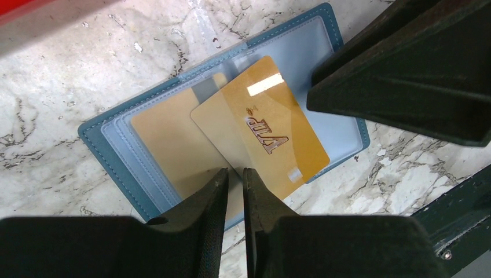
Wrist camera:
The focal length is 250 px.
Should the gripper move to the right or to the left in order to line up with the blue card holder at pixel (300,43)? right
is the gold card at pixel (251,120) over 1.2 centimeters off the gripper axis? Yes
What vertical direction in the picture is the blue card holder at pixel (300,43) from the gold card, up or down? up
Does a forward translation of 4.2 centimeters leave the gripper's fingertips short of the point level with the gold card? No
